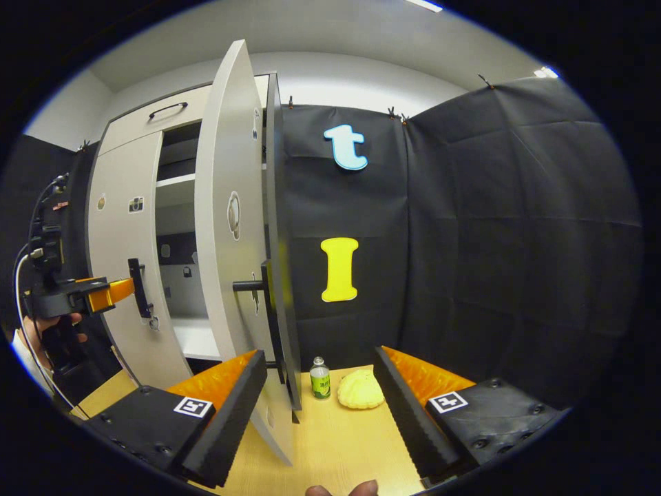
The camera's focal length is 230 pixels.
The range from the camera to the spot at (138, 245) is 322mm.
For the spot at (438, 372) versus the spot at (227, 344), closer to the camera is the spot at (438, 372).
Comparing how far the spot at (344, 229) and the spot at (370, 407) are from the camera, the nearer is the spot at (370, 407).
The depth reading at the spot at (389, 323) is 919mm.
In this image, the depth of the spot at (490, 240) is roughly 589mm.
